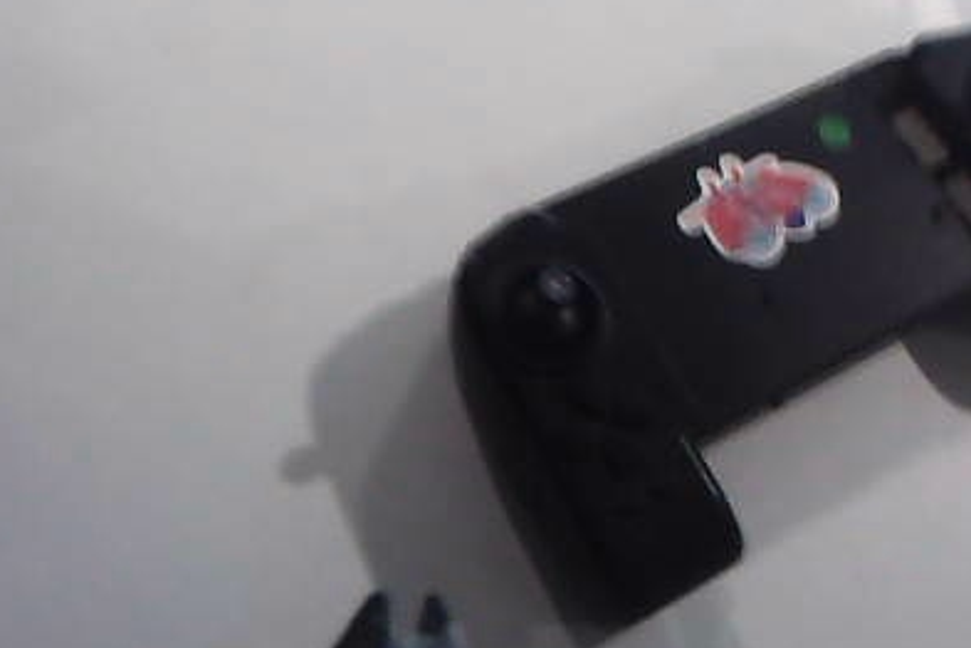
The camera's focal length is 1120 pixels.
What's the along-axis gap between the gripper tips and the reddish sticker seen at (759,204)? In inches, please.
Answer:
~9.0 inches
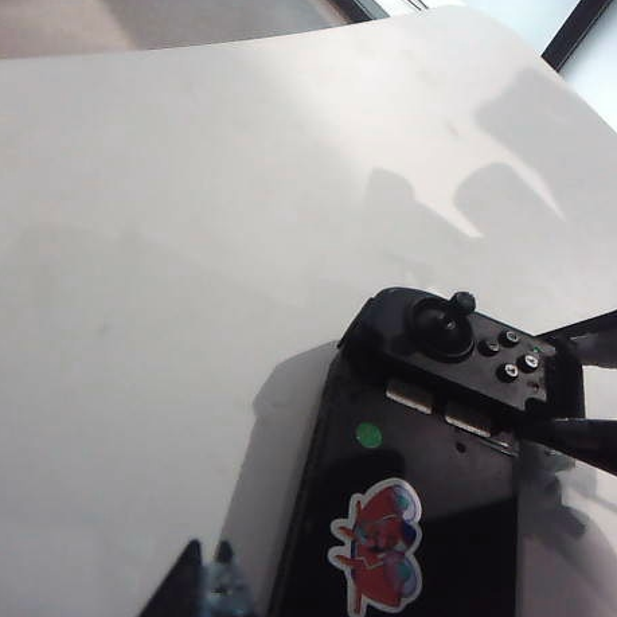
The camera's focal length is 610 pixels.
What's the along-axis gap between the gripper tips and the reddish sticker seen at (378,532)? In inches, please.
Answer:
~3.4 inches
